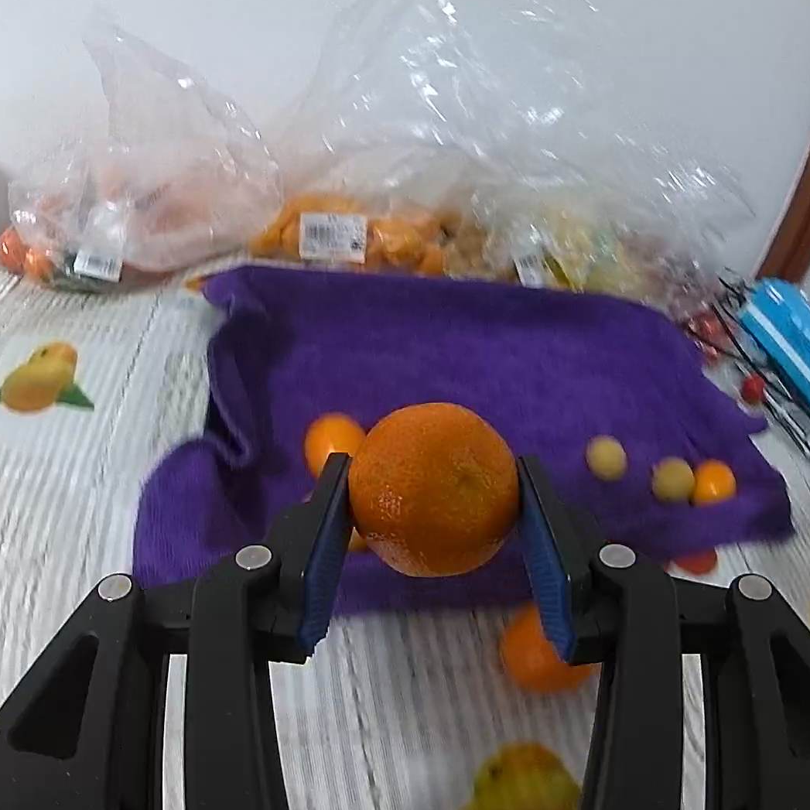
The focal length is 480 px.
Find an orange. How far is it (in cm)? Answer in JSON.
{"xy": [434, 477], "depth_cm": 9.7}
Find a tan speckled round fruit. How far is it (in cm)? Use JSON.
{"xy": [671, 477], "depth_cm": 24.8}
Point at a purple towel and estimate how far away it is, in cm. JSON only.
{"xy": [555, 369], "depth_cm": 33.7}
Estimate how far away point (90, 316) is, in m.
0.272
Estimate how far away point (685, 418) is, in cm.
31.0
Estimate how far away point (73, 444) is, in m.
0.199
